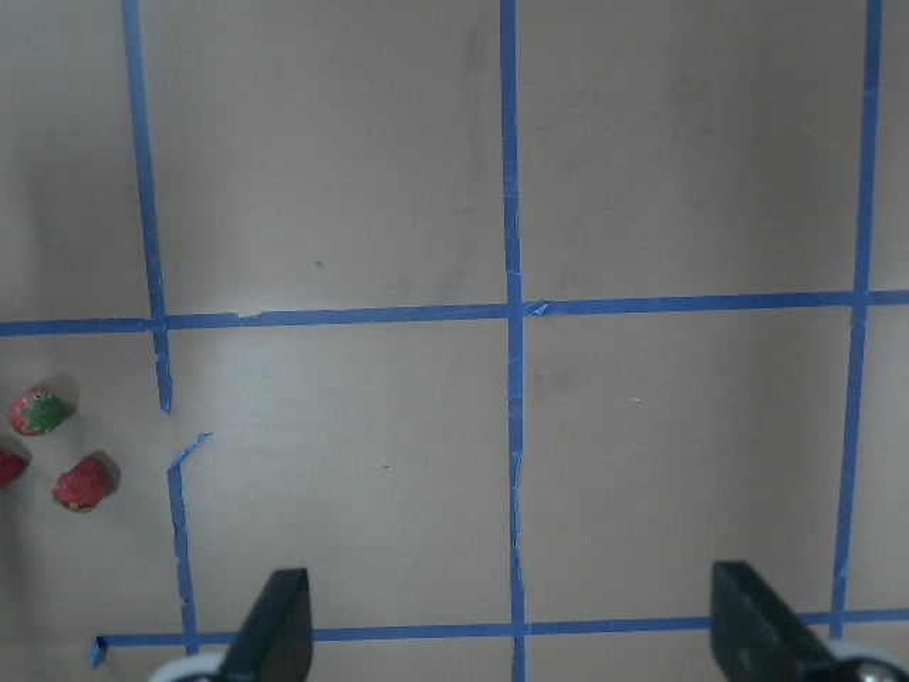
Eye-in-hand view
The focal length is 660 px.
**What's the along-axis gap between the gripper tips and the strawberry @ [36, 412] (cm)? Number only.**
27.0

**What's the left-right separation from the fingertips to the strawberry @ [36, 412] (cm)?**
29.3 to the left

